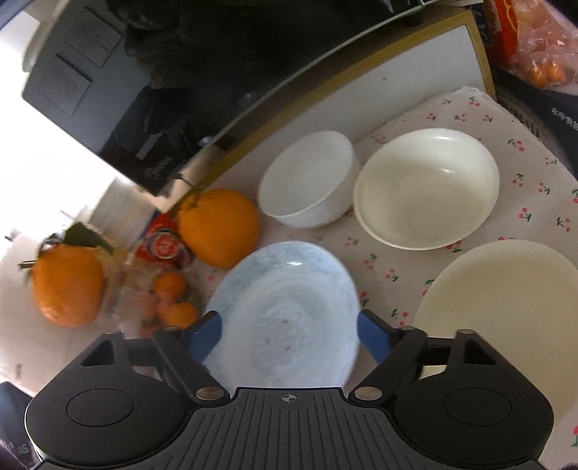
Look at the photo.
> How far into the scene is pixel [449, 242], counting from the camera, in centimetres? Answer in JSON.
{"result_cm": 14.8}
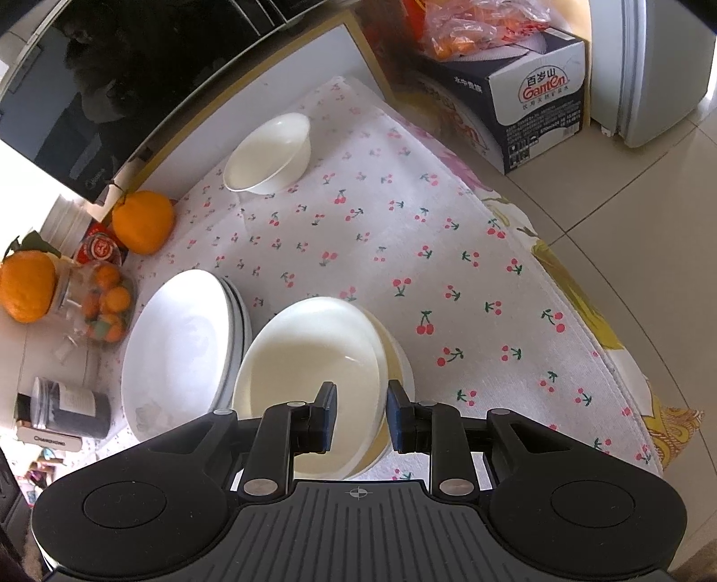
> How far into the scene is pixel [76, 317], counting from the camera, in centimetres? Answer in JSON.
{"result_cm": 34.1}
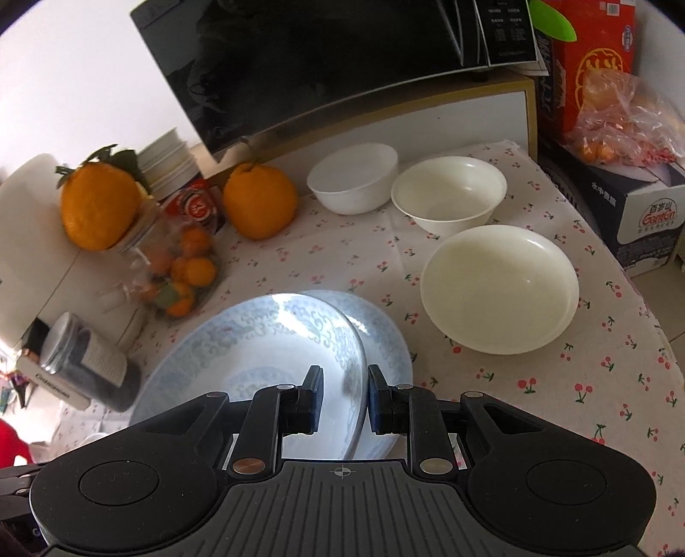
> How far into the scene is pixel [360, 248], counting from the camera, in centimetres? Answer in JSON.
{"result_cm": 33.1}
